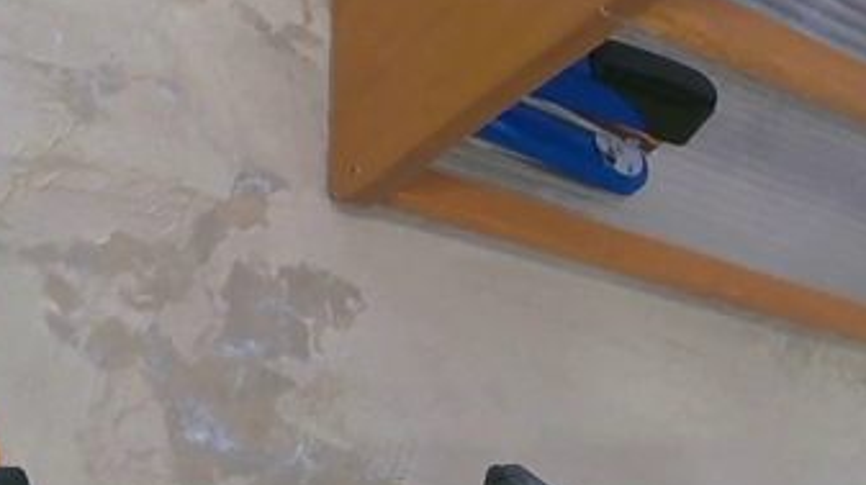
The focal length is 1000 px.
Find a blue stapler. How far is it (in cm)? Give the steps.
Position in the image: (623, 98)
Edges: (569, 177), (629, 46)
Size in the image = √((629 - 569)² + (177 - 46)²) = 144 px
Physical size ≈ 6.3 cm
Distance from the camera = focal length · physical size / size in the image = 1000 · 6.3 / 144 = 43.8 cm
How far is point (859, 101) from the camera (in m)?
0.32
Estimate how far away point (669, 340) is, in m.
0.48
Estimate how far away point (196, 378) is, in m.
0.35
